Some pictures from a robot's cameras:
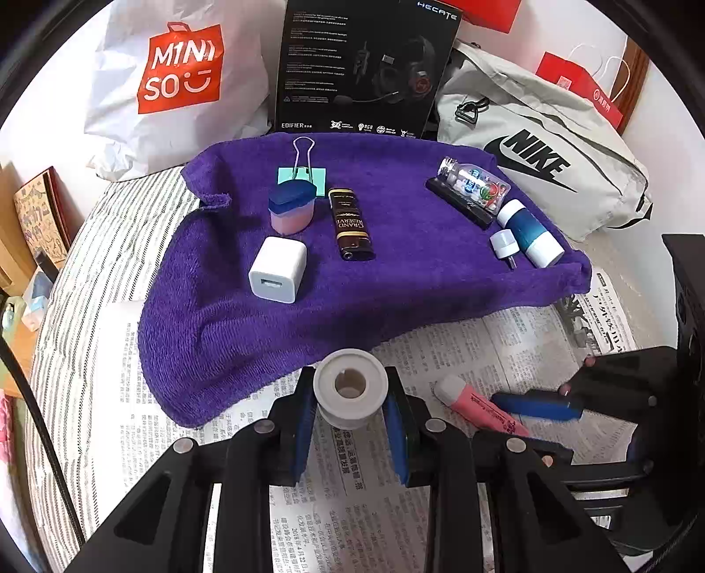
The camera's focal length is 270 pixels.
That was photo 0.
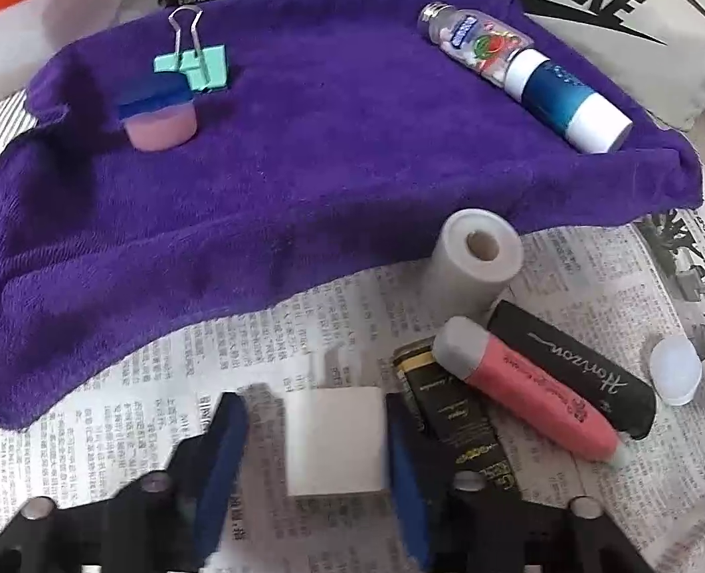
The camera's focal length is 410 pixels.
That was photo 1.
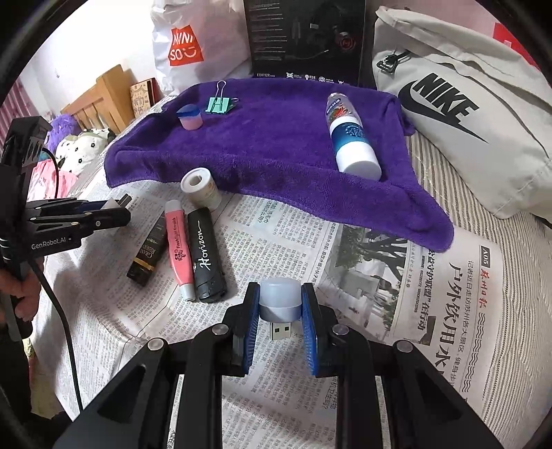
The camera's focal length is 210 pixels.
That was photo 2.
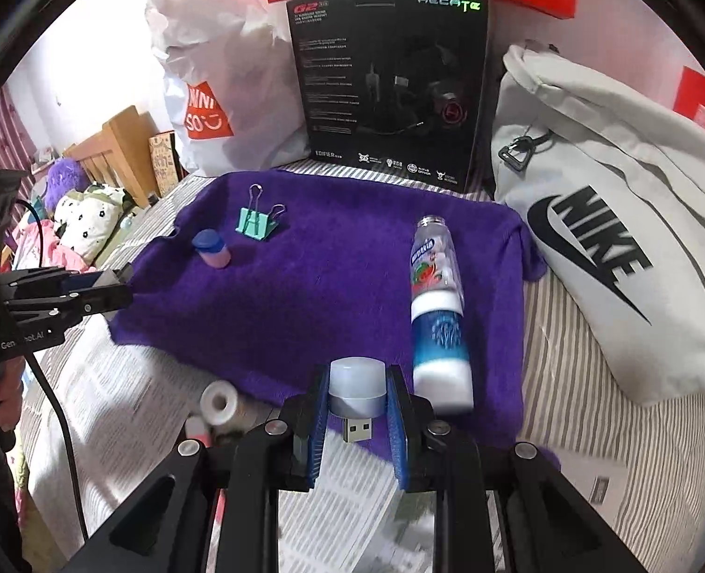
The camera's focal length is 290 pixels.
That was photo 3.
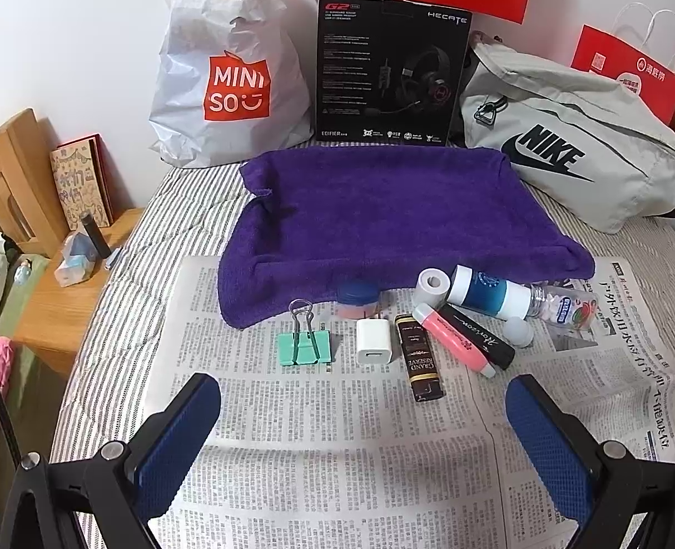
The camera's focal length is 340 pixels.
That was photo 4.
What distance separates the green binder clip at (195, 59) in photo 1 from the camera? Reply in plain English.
That's 0.192 m.

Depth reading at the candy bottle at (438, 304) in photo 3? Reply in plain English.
About 0.177 m.

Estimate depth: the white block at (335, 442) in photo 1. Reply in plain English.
About 0.097 m from the camera.

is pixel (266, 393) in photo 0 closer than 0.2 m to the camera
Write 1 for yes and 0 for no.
1

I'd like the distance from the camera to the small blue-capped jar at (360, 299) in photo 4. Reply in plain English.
Maybe 0.278 m.

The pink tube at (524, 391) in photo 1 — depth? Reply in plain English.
The pink tube at (524, 391) in photo 1 sits about 0.116 m away.

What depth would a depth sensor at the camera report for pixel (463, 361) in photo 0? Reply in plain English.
Estimated at 0.162 m.

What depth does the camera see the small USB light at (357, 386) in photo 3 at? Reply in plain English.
About 0.103 m.

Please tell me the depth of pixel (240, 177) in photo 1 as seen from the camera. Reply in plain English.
Maybe 0.167 m.

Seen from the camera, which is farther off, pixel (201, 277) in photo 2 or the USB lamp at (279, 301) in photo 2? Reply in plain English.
Pixel (201, 277) in photo 2, I'd say.

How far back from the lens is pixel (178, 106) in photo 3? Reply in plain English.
The camera is 0.294 m from pixel (178, 106) in photo 3.

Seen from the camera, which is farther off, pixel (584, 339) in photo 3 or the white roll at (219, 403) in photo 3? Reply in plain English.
I think pixel (584, 339) in photo 3.

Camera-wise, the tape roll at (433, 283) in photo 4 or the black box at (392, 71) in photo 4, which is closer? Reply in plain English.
The tape roll sits closer.

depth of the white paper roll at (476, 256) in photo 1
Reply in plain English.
It's roughly 0.133 m from the lens.

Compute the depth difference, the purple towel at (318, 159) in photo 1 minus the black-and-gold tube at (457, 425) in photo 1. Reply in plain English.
By about 0.060 m.

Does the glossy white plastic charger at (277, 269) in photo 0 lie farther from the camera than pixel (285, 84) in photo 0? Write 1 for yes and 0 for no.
0

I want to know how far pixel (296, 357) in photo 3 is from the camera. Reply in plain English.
Pixel (296, 357) in photo 3 sits about 0.200 m away.

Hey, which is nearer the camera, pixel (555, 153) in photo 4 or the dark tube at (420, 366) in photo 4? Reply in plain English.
Going with the dark tube at (420, 366) in photo 4.

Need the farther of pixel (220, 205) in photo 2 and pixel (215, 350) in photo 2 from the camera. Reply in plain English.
Pixel (220, 205) in photo 2 is further.

